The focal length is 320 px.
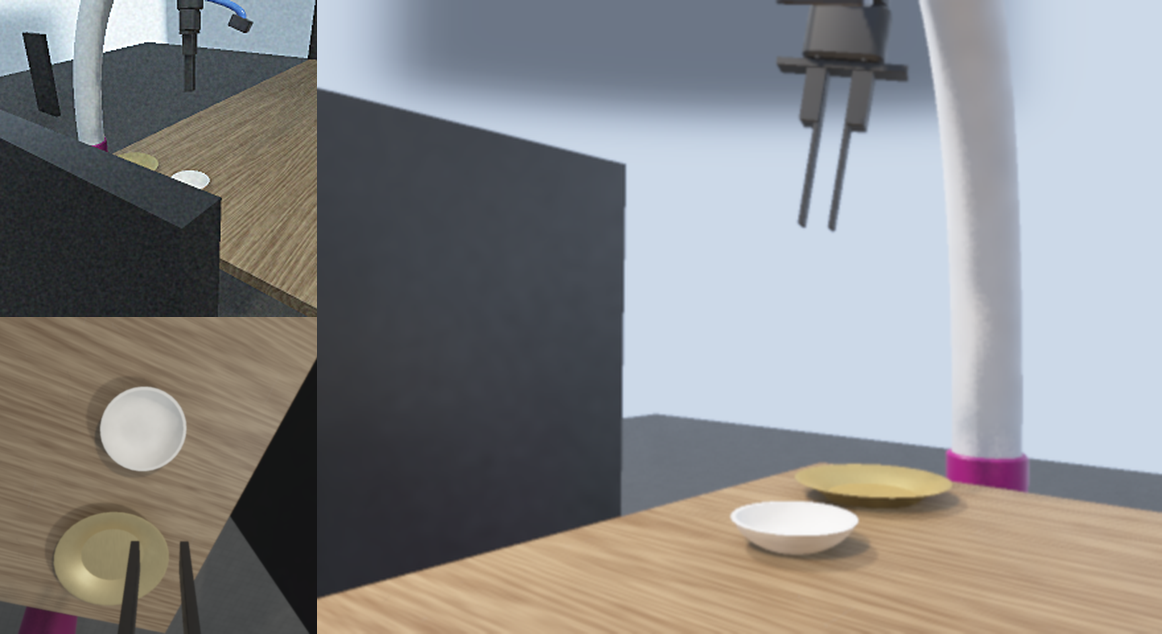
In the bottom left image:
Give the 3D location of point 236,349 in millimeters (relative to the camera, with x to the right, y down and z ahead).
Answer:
(84, -136, 347)

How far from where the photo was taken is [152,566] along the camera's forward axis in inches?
17.01

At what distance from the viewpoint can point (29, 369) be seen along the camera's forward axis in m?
0.325

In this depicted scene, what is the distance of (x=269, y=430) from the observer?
1.278ft

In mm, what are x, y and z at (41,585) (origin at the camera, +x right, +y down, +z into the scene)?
(-160, 150, 433)

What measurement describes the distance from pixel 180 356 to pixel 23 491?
0.238 metres

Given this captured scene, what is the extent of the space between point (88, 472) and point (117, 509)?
6.2cm

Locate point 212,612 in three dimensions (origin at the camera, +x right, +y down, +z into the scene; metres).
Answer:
(0.244, 0.620, 1.453)

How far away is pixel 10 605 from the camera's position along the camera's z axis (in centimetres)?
128.4

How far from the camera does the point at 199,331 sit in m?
0.334

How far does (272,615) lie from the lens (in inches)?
59.74

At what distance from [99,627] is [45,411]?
50.75 inches

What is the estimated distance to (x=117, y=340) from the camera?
326 millimetres

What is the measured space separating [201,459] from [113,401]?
0.130m

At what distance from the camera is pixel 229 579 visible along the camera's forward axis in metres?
1.390

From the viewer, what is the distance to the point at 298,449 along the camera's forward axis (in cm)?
89.3
